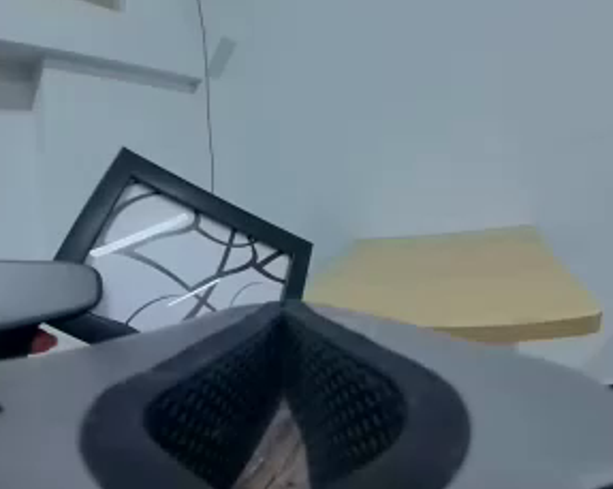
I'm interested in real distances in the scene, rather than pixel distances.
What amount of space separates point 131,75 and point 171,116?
0.749 feet

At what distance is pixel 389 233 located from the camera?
1129 millimetres

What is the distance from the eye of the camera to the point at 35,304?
0.408ft

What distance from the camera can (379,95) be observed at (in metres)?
1.00

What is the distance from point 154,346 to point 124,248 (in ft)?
0.39

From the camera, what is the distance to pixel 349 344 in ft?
0.30

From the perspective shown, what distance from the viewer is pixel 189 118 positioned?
120.1cm

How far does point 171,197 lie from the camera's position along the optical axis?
0.19 m

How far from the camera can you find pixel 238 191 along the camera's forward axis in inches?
53.71

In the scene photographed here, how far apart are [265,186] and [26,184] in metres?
0.86

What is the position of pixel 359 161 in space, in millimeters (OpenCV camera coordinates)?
(191, -286, 1101)

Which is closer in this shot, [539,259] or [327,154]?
[539,259]

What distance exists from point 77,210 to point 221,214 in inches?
35.65

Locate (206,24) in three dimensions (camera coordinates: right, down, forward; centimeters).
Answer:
(-42.8, -90.9, 110.0)

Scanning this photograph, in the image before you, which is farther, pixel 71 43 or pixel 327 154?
pixel 327 154

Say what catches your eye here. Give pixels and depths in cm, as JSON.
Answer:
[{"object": "table", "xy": [453, 280], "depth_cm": 69.4}]

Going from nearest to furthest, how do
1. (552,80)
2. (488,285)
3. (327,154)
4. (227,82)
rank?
(488,285)
(552,80)
(327,154)
(227,82)

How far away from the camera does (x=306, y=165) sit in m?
1.19
